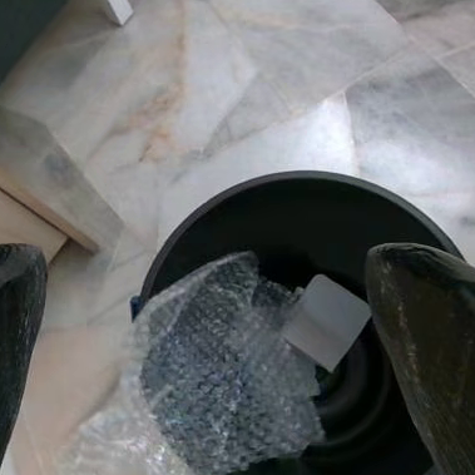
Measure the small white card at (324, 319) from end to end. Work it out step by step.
Physical size ≈ 10.0 cm
Edge pixels: (303, 351), (346, 288)
Apparent size = √((346 − 303)² + (351 − 288)²) = 76 px
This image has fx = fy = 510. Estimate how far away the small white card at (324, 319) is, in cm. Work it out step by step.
Distance = focal length × physical size ÷ apparent size = 510 × 10.0 ÷ 76 = 67.1 cm
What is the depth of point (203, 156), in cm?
84.1
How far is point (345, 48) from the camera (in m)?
0.838
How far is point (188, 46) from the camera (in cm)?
92.5
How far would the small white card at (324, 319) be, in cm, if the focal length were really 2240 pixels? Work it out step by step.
Distance = focal length × physical size ÷ apparent size = 2240 × 10.0 ÷ 76 = 294.7 cm
